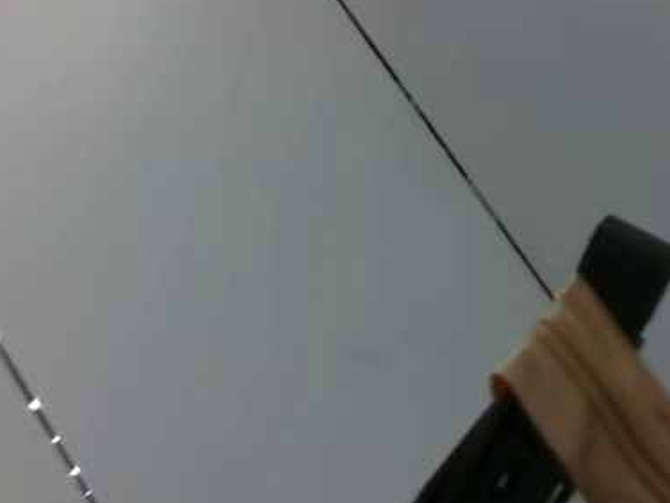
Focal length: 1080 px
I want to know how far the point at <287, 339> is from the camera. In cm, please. roughly 88.1 cm
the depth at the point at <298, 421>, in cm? roughly 85.9 cm
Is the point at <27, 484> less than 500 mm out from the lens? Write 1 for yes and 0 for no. 0
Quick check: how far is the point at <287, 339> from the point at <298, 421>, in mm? roughly 67 mm
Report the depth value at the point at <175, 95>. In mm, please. roughly 946 mm
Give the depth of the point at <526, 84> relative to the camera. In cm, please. roughly 79.2 cm
